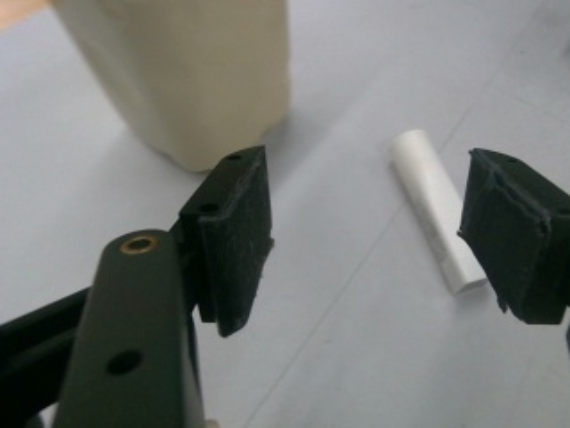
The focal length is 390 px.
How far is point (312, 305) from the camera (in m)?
0.187
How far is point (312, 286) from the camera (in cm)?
19.2
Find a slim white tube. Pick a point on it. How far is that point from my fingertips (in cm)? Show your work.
Where the fingertips would meet: at (358, 197), depth ≈ 10.8 cm
Slim white tube: at (435, 198), depth ≈ 19.7 cm
Ahead = object depth - fingertip depth = 19.7 - 10.8 = 8.9 cm
Right of the fingertips ≈ 4.3 cm
Down from the fingertips ≈ -0.3 cm
Straight-line distance = √(ahead² + right² + down²) = √(8.9² + 4.3² + (-0.3)²) = 9.9 cm
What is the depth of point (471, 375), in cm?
17.5
